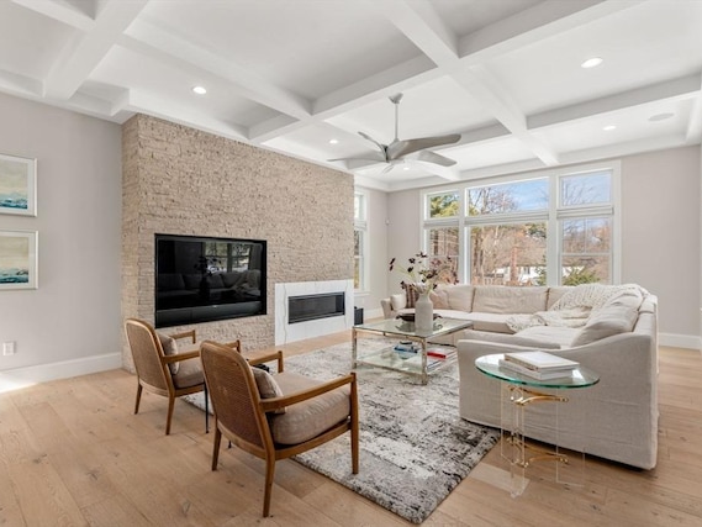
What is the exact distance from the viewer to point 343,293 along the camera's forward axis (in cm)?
673

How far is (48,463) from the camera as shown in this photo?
226cm

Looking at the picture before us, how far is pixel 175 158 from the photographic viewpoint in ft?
14.3

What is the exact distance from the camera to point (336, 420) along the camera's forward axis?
6.83 feet

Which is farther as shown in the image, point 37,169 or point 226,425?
point 37,169

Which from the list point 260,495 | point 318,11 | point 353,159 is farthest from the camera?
point 353,159

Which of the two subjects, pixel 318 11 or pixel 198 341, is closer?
pixel 318 11

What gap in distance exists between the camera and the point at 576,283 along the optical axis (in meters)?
6.21

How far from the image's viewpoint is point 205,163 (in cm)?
468

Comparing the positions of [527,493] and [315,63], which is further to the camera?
[315,63]

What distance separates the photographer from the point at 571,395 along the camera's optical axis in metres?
2.29

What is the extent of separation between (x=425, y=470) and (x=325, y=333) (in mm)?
4188

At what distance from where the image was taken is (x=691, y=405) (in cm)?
321

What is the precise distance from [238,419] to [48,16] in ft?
9.95

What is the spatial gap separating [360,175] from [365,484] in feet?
21.1

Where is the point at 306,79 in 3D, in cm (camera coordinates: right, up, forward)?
(-45, 183, 367)

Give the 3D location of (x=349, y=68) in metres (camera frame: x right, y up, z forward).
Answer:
(-0.01, 1.83, 3.45)

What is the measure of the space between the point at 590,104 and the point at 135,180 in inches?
208

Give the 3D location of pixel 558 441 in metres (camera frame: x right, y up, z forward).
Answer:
(1.31, -1.12, 2.36)

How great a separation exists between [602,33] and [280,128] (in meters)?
3.29

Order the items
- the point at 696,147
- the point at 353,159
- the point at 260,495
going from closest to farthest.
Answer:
the point at 260,495
the point at 353,159
the point at 696,147

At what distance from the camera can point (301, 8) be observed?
261cm

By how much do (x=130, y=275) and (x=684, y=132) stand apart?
7.50 metres
